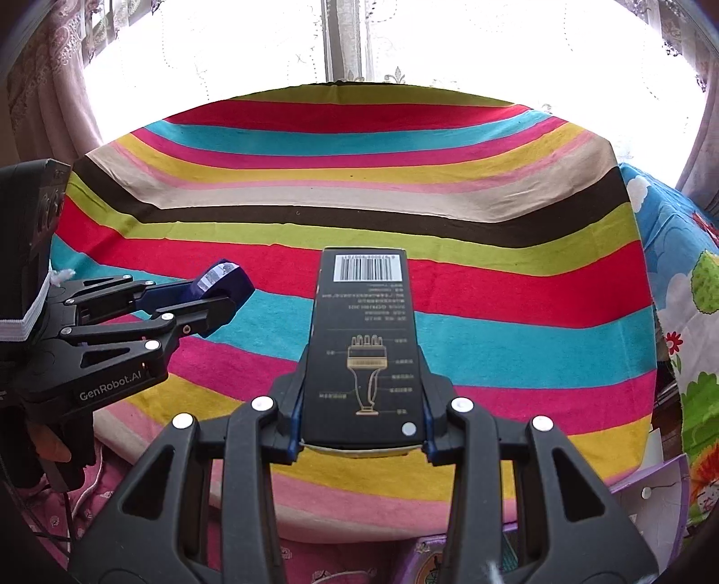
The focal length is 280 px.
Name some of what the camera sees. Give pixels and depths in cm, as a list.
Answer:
- blue block [223,280]: 15.0 cm

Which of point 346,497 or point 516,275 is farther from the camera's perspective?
point 516,275

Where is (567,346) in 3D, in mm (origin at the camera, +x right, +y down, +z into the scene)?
(185, 60, 196)

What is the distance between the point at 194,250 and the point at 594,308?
463 millimetres

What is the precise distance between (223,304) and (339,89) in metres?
0.497

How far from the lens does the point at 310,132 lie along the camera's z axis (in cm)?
48.8

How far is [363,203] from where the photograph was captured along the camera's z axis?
358 mm

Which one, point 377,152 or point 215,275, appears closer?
point 215,275

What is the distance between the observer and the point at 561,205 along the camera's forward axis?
0.255 metres

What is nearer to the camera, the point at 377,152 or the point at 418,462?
the point at 418,462

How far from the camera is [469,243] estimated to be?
295 mm

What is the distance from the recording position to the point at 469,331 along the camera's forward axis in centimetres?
21.7

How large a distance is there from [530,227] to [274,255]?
298 millimetres

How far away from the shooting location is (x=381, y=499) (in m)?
0.131

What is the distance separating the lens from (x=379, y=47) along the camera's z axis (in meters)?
0.402

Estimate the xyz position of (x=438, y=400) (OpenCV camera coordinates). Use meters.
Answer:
(0.024, 0.038, 0.080)

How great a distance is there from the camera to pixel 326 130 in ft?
1.590

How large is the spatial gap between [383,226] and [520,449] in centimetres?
28.5
